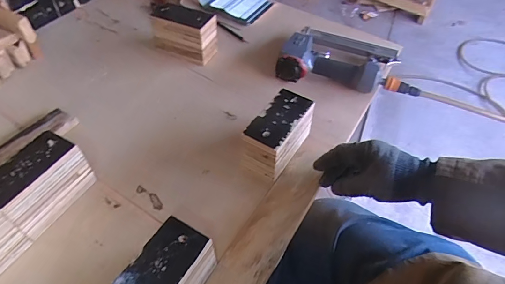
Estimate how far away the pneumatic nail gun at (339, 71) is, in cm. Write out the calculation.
Edges: (281, 49), (382, 74)
Real size ~ 20.5 cm
Size in pixels = sqrt((382 - 281)**2 + (74 - 49)**2) = 104 px
Focal length ~ 350 px
Distance = focal length * real size / size in pixels = 350 * 20.5 / 104 = 69.0 cm
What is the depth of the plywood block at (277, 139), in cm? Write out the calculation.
Edges: (303, 96), (249, 171)
Real size ~ 14.2 cm
Size in pixels = sqrt((303 - 249)**2 + (171 - 96)**2) = 92 px
Distance = focal length * real size / size in pixels = 350 * 14.2 / 92 = 54.0 cm
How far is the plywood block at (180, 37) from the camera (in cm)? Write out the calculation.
Edges: (153, 33), (217, 33)
Real size ~ 13.0 cm
Size in pixels = 217 - 153 = 64 px
Distance = focal length * real size / size in pixels = 350 * 13.0 / 64 = 71.1 cm
